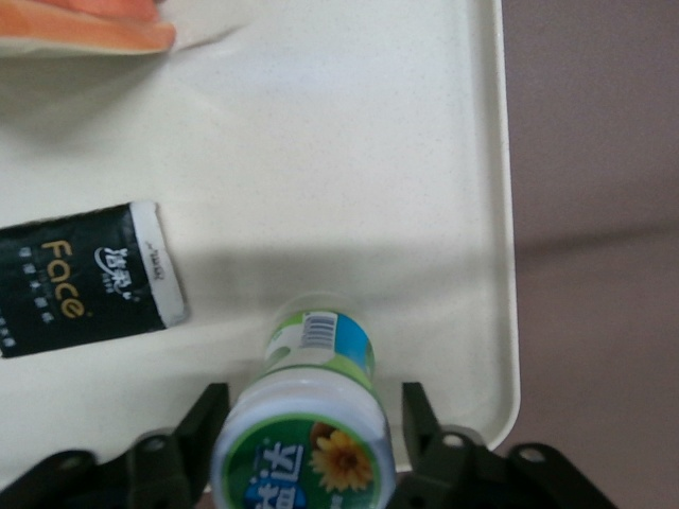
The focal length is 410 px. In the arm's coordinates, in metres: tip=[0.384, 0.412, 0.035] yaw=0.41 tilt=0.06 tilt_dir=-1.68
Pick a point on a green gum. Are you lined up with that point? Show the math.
Green gum: pixel (318, 345)
Spot straight below the gripper: (318, 395)
Gap right in the picture ≈ 0.000 m
Gap up in the picture ≈ 0.021 m
Picture right, in the arm's axes = (cos(yaw), sin(yaw)) = (cos(0.41), sin(0.41)) = (0.917, 0.399)
Picture up, in the arm's axes = (-sin(yaw), cos(yaw)) = (-0.399, 0.917)
Move = gap right × picture right + gap up × picture up = 0.000 × (0.917, 0.399) + 0.021 × (-0.399, 0.917) = (-0.008, 0.019) m
Target = tip + move = (0.384, 0.412) + (-0.008, 0.019) = (0.376, 0.431) m
Length of the move = √((-0.008)² + 0.019²) = 0.021 m
Lined up (within 0.02 m)? 0.021 ≥ 0.02, so no
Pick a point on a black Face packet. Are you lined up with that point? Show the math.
Black Face packet: pixel (73, 280)
Spot straight below the gripper: (318, 395)
Gap right in the picture ≈ -0.097 m
Gap up in the picture ≈ 0.043 m
Picture right, in the arm's axes = (cos(yaw), sin(yaw)) = (cos(0.41), sin(0.41)) = (0.917, 0.399)
Picture up, in the arm's axes = (-sin(yaw), cos(yaw)) = (-0.399, 0.917)
Move = gap right × picture right + gap up × picture up = -0.097 × (0.917, 0.399) + 0.043 × (-0.399, 0.917) = (-0.106, 0.001) m
Target = tip + move = (0.384, 0.412) + (-0.106, 0.001) = (0.278, 0.413) m
Length of the move = √((-0.106)² + 0.001²) = 0.106 m
Lined up (within 0.02 m)? 0.106 ≥ 0.02, so no
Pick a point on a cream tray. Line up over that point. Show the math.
Cream tray: pixel (371, 159)
Spot straight below the gripper: (318, 395)
Gap right in the picture ≈ 0.022 m
Gap up in the picture ≈ 0.089 m
Picture right, in the arm's axes = (cos(yaw), sin(yaw)) = (cos(0.41), sin(0.41)) = (0.917, 0.399)
Picture up, in the arm's axes = (-sin(yaw), cos(yaw)) = (-0.399, 0.917)
Move = gap right × picture right + gap up × picture up = 0.022 × (0.917, 0.399) + 0.089 × (-0.399, 0.917) = (-0.015, 0.090) m
Target = tip + move = (0.384, 0.412) + (-0.015, 0.090) = (0.369, 0.502) m
Length of the move = √((-0.015)² + 0.090²) = 0.091 m
Lined up already (within 0.02 m)? 0.091 ≥ 0.02, so no
